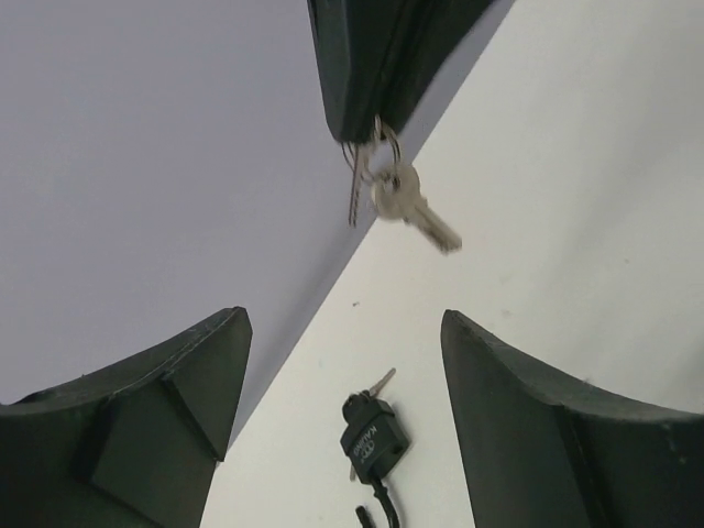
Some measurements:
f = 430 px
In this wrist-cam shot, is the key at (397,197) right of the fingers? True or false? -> True
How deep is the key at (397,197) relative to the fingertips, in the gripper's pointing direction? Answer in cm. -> 1.8
